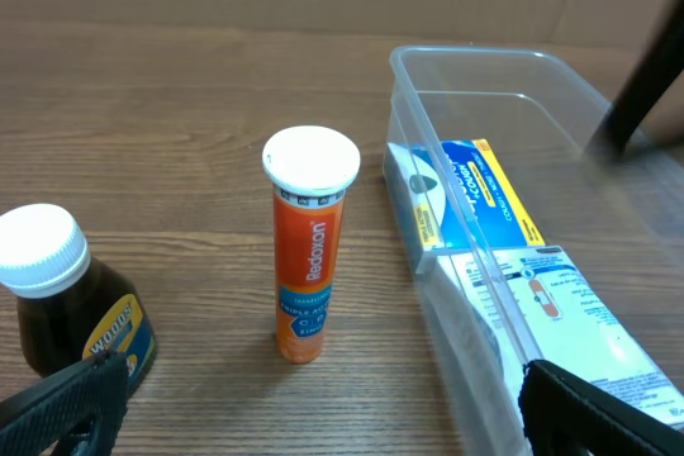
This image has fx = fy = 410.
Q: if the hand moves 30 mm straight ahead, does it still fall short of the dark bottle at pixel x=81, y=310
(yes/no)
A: Yes
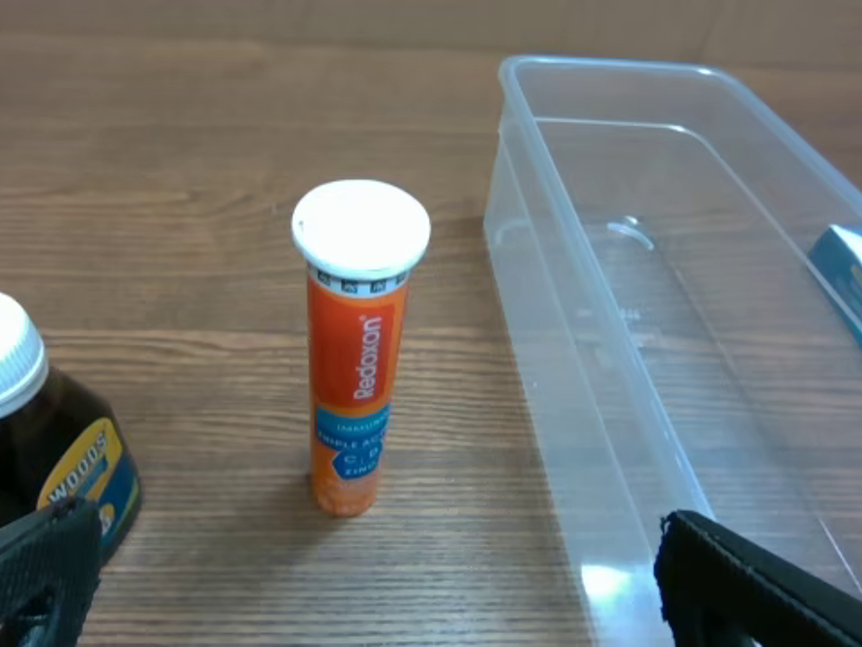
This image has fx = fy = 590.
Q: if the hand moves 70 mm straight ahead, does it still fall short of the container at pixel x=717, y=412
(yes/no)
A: Yes
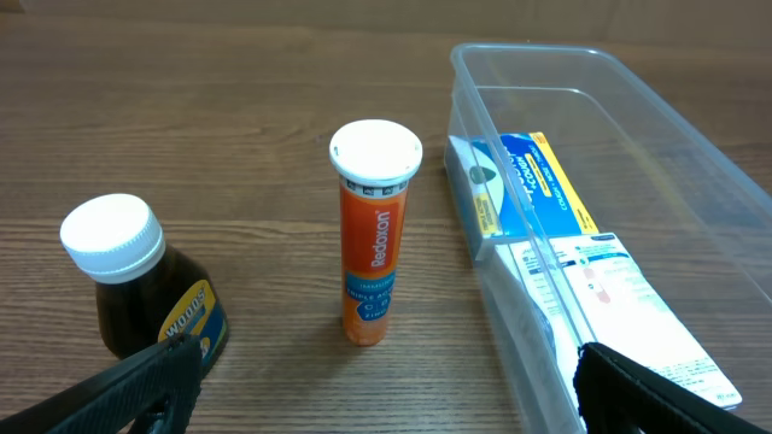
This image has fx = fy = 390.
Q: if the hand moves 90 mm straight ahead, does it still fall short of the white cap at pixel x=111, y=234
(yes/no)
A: No
